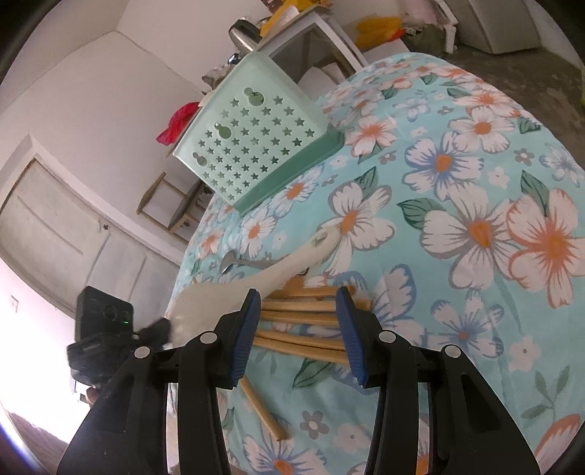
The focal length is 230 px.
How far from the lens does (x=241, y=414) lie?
119 millimetres

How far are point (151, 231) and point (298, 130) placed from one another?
163.9 cm

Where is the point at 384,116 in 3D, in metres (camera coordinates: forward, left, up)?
(0.204, -0.098, 0.132)

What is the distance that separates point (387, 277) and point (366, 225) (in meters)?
0.042

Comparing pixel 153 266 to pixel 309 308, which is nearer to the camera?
pixel 309 308

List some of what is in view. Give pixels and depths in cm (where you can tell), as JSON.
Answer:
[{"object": "mint green star-holed basket", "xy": [252, 146], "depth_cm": 23.5}, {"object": "metal spoon", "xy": [241, 260], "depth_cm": 23.8}, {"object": "white rice paddle", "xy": [268, 276], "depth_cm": 16.3}, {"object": "kettle", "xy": [243, 36]}, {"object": "floral tablecloth", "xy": [457, 226], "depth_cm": 10.1}, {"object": "wooden chair", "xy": [190, 202], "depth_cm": 134.5}]

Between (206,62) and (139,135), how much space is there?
3.372ft

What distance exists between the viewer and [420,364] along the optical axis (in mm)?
63

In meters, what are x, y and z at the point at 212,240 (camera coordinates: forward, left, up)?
(0.339, 0.125, -0.005)

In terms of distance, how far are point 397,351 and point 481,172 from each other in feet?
0.409

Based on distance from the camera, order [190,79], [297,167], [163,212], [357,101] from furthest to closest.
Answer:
[190,79] > [163,212] > [357,101] > [297,167]

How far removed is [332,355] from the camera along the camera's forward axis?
0.107m

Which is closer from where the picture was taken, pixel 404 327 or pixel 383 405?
pixel 383 405

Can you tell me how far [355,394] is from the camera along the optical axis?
86mm

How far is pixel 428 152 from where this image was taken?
5.55 inches

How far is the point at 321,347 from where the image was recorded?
4.58 inches

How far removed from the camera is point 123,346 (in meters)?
0.141

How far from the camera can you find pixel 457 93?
0.151m
